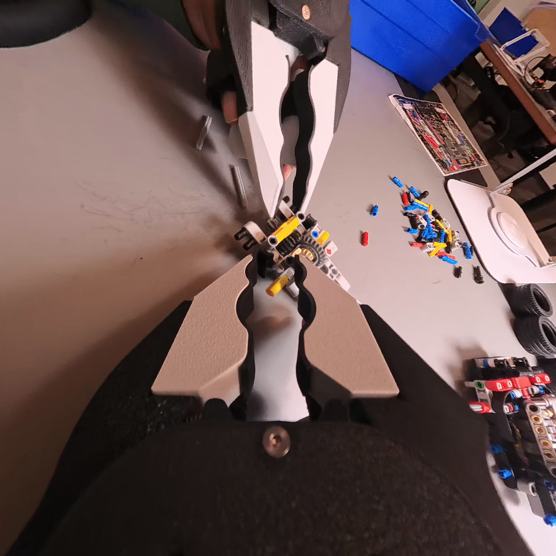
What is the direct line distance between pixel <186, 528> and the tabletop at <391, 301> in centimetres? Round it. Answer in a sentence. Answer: Going straight from pixel <186, 528> to the tabletop at <391, 301> covers 21 cm.
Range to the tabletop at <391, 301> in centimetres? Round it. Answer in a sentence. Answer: The tabletop at <391, 301> appears at a camera distance of 21 cm.
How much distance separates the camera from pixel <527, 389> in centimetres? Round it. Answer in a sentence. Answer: In camera coordinates, pixel <527, 389> has a depth of 20 cm.
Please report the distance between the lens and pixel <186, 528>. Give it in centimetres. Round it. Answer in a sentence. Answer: The camera depth at pixel <186, 528> is 4 cm.
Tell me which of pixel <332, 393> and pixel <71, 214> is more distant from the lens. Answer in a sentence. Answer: As for pixel <332, 393> and pixel <71, 214>, the farther away is pixel <71, 214>.
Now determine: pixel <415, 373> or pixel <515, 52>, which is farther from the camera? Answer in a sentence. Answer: Between pixel <415, 373> and pixel <515, 52>, the one lying at greater depth is pixel <515, 52>.
